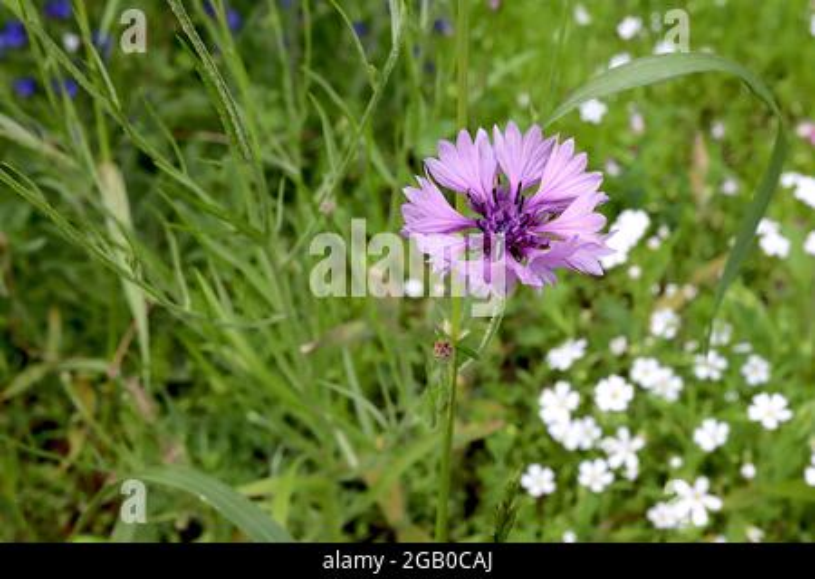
1. Estimate depth: the spot at x=489, y=174.
About 382 millimeters.
2. Compute the norm of the vector from the purple florets at x=508, y=210 to the spot at x=792, y=418.
About 224 millimeters.
3. Estimate the camera's range to the purple florets at x=508, y=210.
About 383 millimeters.
